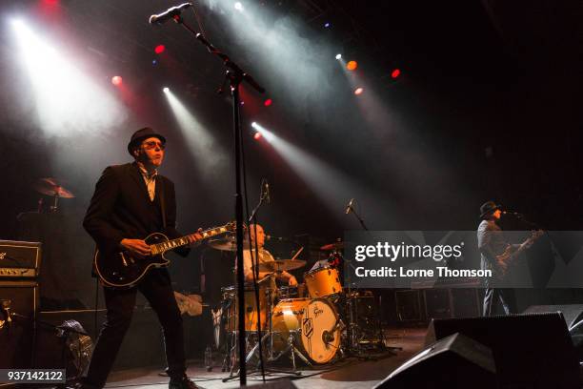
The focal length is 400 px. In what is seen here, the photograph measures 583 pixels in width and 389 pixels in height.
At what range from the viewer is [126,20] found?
6.54 meters

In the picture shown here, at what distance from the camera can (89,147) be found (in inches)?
285

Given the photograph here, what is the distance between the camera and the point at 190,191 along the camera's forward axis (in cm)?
852

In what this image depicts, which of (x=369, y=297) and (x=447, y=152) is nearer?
(x=369, y=297)

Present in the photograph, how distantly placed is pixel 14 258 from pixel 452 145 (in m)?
11.0

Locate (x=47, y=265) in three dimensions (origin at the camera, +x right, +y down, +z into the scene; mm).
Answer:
(-3321, 964, 5410)

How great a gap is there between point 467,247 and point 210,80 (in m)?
8.19

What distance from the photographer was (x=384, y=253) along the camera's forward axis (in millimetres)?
11516

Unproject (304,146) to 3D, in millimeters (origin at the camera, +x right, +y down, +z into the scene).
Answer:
(344, -1289, 10664)

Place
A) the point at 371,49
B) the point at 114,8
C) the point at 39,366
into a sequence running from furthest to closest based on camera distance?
the point at 371,49, the point at 114,8, the point at 39,366

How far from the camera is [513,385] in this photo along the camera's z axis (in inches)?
88.2

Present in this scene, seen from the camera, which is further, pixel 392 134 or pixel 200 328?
pixel 392 134

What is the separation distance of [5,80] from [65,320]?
391 cm

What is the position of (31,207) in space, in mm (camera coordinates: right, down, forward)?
(-4228, 209, 6484)

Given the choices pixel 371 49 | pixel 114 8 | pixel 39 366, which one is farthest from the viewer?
pixel 371 49

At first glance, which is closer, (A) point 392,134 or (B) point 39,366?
(B) point 39,366

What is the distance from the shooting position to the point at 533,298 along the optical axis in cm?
766

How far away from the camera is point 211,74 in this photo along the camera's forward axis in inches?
311

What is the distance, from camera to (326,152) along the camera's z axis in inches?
441

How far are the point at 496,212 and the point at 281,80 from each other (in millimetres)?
5121

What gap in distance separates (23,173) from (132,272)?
4596mm

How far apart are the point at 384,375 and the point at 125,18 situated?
21.3 feet

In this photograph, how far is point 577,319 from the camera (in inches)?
113
